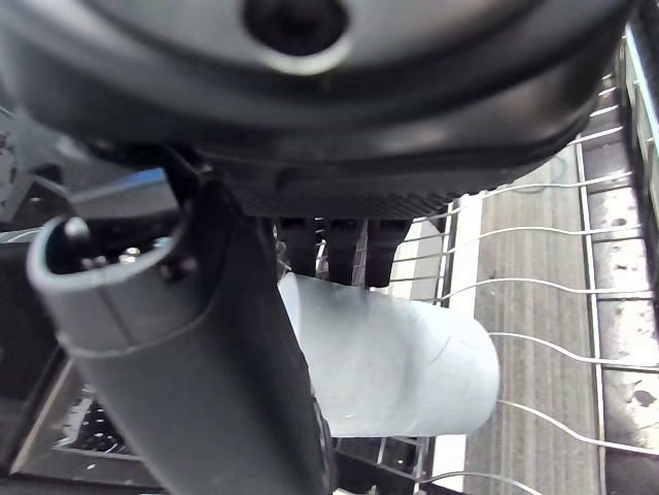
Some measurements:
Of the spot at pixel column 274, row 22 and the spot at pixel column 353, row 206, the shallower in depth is the spot at pixel column 274, row 22.
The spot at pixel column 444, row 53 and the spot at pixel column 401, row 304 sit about 0.104 m from each other.
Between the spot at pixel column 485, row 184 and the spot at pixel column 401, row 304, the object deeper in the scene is the spot at pixel column 401, row 304.
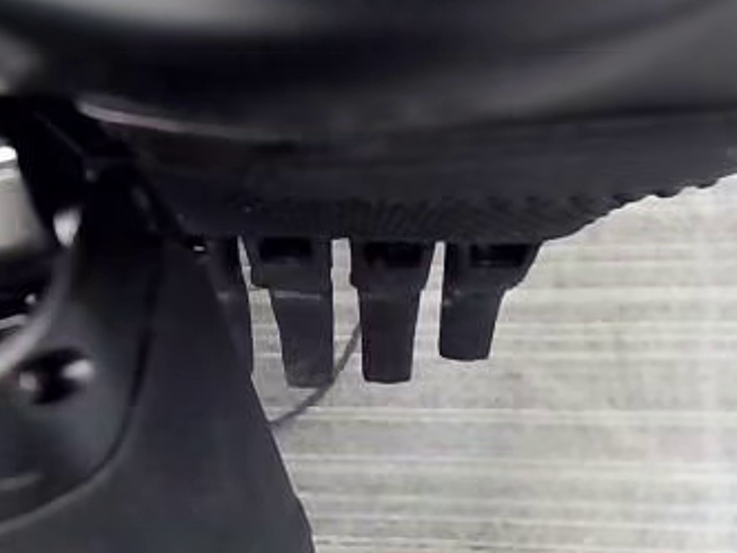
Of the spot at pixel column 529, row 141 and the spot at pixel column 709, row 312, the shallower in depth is the spot at pixel column 529, row 141.
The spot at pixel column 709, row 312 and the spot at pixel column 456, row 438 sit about 0.259 m from each other.
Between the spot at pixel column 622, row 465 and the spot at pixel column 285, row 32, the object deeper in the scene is the spot at pixel column 622, row 465.
